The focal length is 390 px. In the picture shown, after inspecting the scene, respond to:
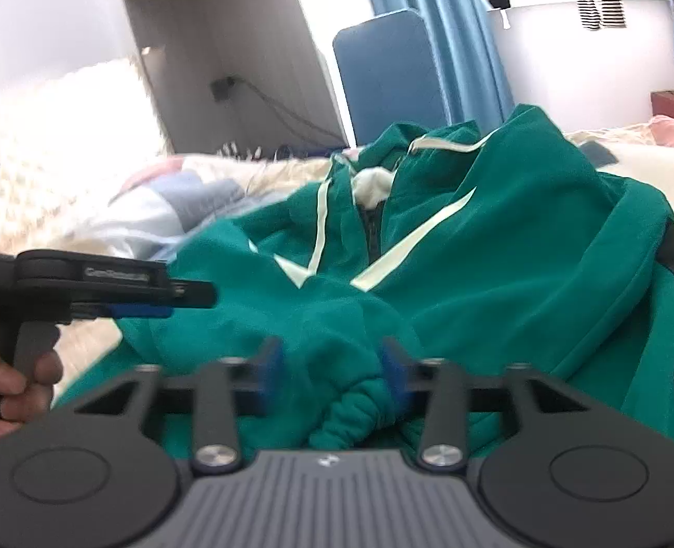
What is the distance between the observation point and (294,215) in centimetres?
50.3

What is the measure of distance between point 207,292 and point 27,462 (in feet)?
0.570

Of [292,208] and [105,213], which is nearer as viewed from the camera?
[292,208]

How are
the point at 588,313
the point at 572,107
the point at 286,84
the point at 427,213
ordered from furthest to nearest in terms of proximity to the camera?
the point at 572,107 > the point at 286,84 > the point at 427,213 > the point at 588,313

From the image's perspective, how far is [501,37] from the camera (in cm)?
166.7

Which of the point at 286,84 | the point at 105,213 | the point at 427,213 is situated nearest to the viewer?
the point at 427,213

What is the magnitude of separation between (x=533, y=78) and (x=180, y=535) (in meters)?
2.315

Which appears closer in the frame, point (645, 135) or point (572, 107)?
point (645, 135)

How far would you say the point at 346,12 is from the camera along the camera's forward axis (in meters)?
1.471

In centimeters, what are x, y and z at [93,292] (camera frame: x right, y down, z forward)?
(-11.1, 0.9, 15.0)

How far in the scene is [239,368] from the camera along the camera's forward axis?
0.096 metres

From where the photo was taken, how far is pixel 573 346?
0.201 m

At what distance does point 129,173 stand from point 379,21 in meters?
0.995

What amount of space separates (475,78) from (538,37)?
45.8 centimetres

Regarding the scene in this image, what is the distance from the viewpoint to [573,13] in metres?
1.409

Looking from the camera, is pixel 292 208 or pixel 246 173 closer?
pixel 292 208

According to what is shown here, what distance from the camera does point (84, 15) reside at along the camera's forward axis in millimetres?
912

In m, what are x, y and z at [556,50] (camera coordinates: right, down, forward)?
(1.205, -1.198, 1.585)

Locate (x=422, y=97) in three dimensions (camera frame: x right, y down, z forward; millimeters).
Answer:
(298, -608, 1212)

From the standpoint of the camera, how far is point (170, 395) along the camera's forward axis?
8.3cm

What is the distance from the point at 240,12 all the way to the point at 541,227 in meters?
1.493

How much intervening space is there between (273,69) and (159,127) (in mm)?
516

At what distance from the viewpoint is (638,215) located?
21.0cm
